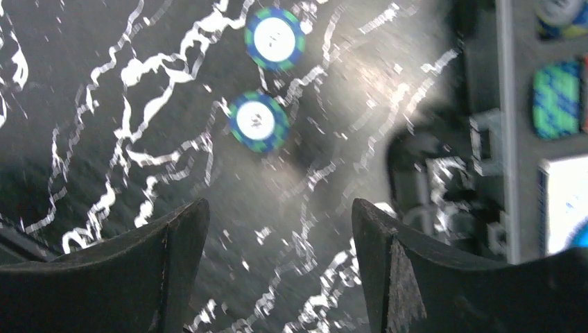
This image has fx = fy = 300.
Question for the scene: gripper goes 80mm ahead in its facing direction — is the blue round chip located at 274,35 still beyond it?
Yes
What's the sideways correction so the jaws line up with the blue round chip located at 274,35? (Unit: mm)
Left by 4mm
